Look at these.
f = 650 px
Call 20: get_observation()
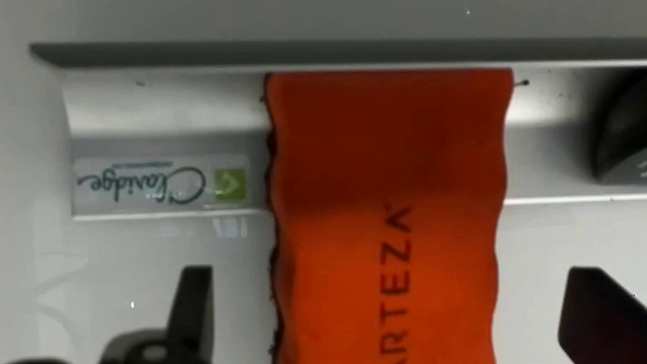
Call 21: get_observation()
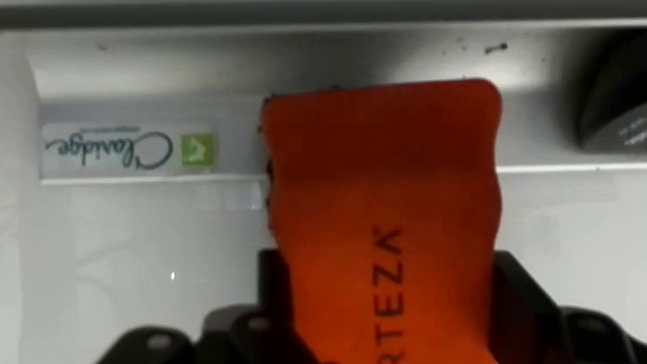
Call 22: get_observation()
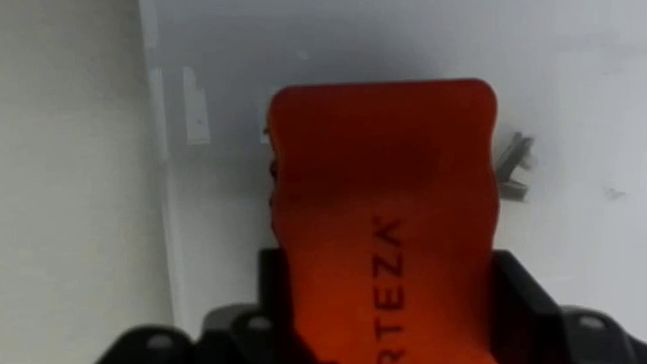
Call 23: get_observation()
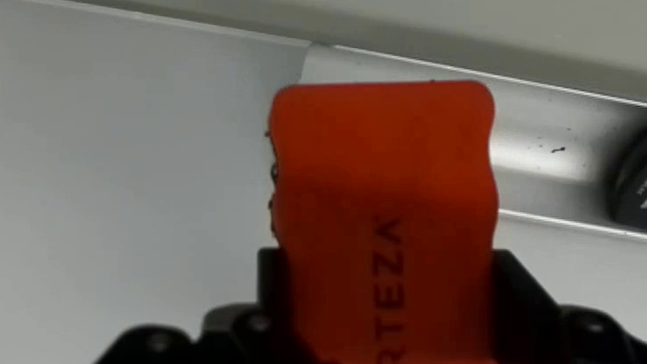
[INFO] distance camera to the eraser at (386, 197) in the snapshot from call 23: 16.1 centimeters
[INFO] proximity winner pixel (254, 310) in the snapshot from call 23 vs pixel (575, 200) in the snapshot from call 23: Pixel (254, 310) in the snapshot from call 23
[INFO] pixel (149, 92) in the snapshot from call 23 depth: 31.9 centimeters
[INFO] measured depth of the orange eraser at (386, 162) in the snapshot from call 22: 15.7 centimeters
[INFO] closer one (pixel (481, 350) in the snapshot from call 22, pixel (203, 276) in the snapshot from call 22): Pixel (481, 350) in the snapshot from call 22
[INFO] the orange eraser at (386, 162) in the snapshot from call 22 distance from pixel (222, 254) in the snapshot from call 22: 6.4 centimeters
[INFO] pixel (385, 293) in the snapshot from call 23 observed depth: 15.5 centimeters
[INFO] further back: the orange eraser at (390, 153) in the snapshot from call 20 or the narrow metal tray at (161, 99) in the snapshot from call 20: The narrow metal tray
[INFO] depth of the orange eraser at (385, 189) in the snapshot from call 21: 15.0 centimeters
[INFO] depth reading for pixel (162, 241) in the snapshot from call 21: 20.4 centimeters
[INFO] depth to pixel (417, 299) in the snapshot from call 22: 15.6 centimeters
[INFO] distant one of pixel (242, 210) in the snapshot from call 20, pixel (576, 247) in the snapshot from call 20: Pixel (576, 247) in the snapshot from call 20
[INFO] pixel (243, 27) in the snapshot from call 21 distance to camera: 13.4 centimeters
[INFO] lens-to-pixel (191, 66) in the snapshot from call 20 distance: 13.3 centimeters
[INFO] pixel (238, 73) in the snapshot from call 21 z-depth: 18.0 centimeters
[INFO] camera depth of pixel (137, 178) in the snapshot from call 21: 18.4 centimeters
